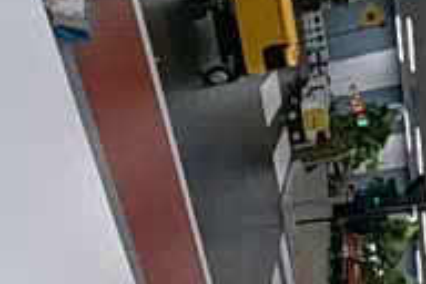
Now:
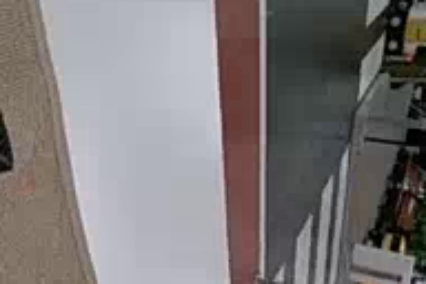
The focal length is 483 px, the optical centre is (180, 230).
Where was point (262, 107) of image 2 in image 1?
[194, 223]
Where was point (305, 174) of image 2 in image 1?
[250, 271]
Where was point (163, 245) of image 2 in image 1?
out of view
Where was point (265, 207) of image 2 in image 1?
out of view
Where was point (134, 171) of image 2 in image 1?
out of view
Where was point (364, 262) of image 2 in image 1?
out of view
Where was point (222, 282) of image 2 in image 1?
out of view
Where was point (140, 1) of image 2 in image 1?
[49, 263]
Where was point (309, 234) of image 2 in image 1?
out of view
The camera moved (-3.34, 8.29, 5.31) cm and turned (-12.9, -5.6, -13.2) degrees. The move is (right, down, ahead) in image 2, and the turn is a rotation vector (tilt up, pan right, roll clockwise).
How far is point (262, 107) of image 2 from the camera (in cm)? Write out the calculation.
In image 1: (194, 223)
Lens distortion: small
Corrected for the turn = (194, 223) rotated by (12.9, 5.6, 13.2) degrees = (256, 122)
Parallax in y = 122 - 107 = 15 px
Pixels from centre = 122 - 230 = -108 px
Depth = (focal length * move down - pixels from centre * move ahead) / parallax = (483 * 8.29 - (-108) * 5.31) / 15 = (4004.07 - (-573.48)) / 15 = 4577.55 / 15 = 305.2 cm
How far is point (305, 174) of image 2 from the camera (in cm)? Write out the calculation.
In image 1: (250, 271)
Lens distortion: small
Corrected for the turn = (250, 271) rotated by (12.9, 5.6, 13.2) degrees = (300, 183)
Parallax in y = 183 - 174 = 9 px, too small to triangulate
Depth by eye: about 440.2 cm
